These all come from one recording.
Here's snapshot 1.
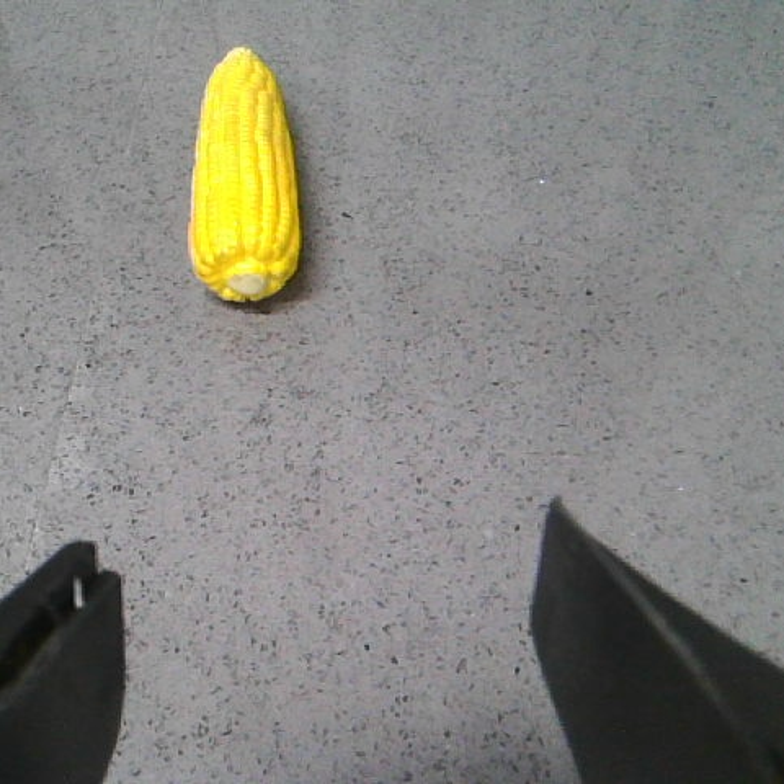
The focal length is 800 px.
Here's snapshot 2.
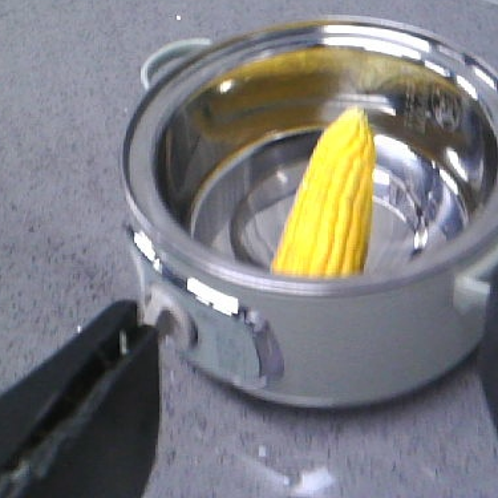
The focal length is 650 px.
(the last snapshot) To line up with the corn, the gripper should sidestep right.
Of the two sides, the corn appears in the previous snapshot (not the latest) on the left.
